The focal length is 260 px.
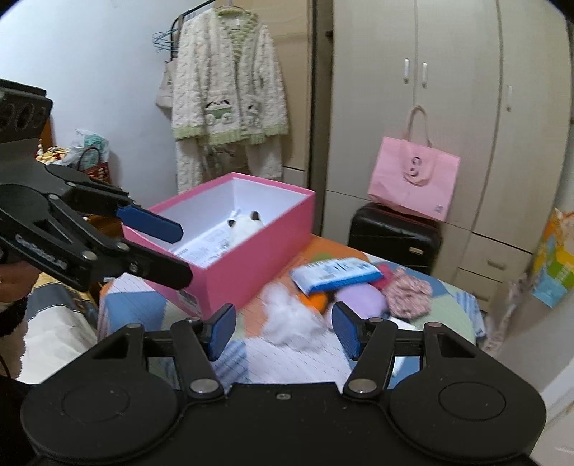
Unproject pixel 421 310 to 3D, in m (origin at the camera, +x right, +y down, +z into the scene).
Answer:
(0.205, 0.090, 0.352)

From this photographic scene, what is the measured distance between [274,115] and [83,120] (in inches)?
40.92

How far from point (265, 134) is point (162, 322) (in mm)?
1076

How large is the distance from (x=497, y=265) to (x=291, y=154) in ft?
3.888

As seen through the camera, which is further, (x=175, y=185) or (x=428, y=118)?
(x=175, y=185)

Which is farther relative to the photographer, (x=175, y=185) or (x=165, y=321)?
(x=175, y=185)

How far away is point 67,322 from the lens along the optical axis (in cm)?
61.2

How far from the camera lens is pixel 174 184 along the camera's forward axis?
167.5 centimetres

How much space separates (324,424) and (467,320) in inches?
17.66

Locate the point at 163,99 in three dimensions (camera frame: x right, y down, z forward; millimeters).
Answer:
(-704, -879, 1282)

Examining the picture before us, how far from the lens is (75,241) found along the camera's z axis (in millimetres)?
102

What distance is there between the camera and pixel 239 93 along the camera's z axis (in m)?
1.025

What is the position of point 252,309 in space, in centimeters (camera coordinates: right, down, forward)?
(-4.6, 9.0, 39.3)

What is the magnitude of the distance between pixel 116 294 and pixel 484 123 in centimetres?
123.4

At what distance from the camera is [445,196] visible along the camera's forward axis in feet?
2.712

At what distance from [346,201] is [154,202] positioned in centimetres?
120.7

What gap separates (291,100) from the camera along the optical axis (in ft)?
3.997

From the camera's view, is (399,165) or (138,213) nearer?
(138,213)

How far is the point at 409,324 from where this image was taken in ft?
1.095

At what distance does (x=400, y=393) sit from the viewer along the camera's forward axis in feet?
0.164

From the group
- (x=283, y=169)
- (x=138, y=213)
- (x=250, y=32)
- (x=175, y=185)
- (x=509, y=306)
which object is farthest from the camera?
(x=175, y=185)

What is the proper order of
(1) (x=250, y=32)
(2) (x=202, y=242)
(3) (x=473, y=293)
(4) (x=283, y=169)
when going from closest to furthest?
(2) (x=202, y=242) < (1) (x=250, y=32) < (3) (x=473, y=293) < (4) (x=283, y=169)

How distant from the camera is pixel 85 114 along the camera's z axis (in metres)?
1.009
